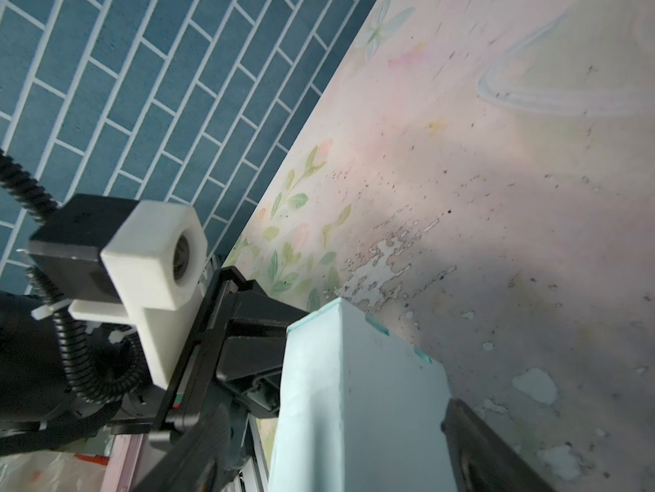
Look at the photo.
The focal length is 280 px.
how much farther is the point at (105, 117) compared to the point at (274, 413)
Round it. Write numbers in words. Answer: eleven inches
Estimate the real-world distance between the point at (497, 413) and the point at (479, 81). Round it. Write numbers in words. Answer: eleven inches
Is it more than 9.4 inches from the camera to the point at (147, 376)? Return a boolean. Answer: false
Give me the range from the camera to the point at (479, 81). Round it. Write numbers in words. Answer: eleven inches
